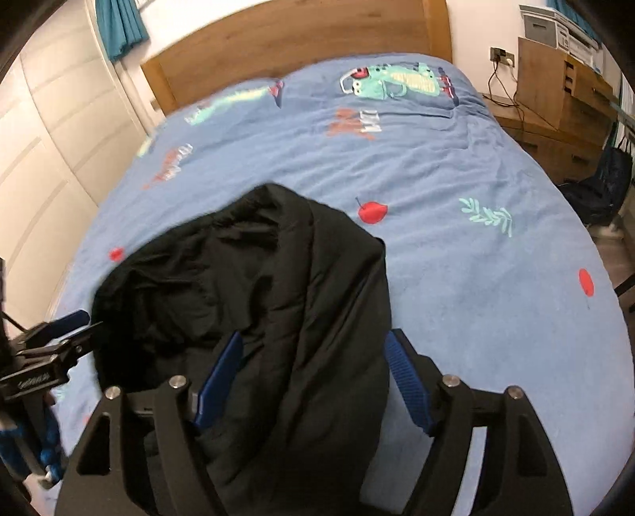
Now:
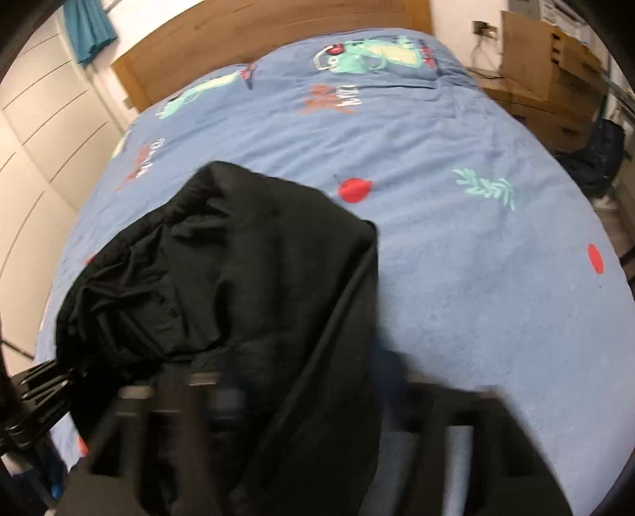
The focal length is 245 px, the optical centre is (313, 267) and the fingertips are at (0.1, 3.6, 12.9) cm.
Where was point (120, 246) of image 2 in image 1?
[171, 239]
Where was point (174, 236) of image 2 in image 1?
[222, 237]
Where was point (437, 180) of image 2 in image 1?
[445, 207]
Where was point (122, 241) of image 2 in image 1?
[173, 235]
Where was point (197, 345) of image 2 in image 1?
[227, 332]
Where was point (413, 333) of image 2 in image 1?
[414, 335]
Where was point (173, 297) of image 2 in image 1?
[211, 288]
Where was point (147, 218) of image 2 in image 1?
[199, 220]
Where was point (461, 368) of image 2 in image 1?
[454, 366]
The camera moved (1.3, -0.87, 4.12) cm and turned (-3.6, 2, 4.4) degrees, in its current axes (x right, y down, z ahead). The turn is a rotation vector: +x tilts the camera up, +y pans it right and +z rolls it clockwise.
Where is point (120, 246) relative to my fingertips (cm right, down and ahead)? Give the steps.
In image 1: (171, 239)
Lens distortion: too large to triangulate
Depth by eye ≈ 14.4 cm
Right of the camera ≈ -14.9 cm
Down from the camera ≈ -1.6 cm
Offset = (right, down, depth) − fingertips = (-14.9, -1.6, 14.4) − (0.1, 3.6, 12.9) = (-15.0, -5.2, 1.5) cm
If I closed now, would that point be between the fingertips? no
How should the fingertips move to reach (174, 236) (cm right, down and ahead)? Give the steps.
In image 1: (222, 237)
Lens distortion: too large to triangulate
Depth by eye ≈ 15.3 cm
Right of the camera ≈ -10.0 cm
Down from the camera ≈ -2.2 cm
Offset = (right, down, depth) − fingertips = (-10.0, -2.2, 15.3) − (0.1, 3.6, 12.9) = (-10.1, -5.8, 2.4) cm
If I closed now, would that point be between the fingertips? no
